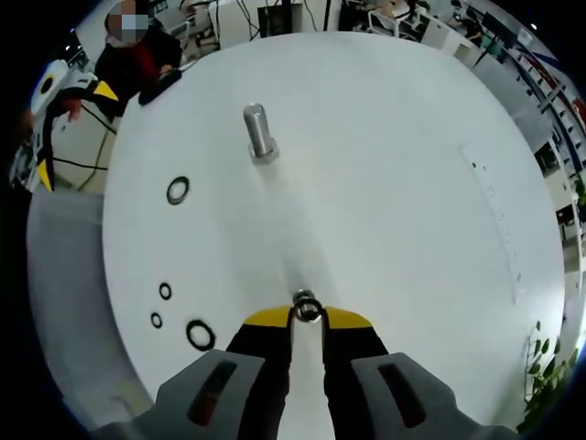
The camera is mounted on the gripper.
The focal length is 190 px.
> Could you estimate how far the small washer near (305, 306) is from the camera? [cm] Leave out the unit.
11.9
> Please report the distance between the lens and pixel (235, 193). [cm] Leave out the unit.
19.2
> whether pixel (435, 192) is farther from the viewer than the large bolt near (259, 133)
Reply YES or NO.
YES
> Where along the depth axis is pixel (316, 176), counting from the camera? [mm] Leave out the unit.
197
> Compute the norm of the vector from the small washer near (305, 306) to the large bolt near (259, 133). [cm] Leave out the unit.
14.9
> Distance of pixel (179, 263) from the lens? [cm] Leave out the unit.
17.2
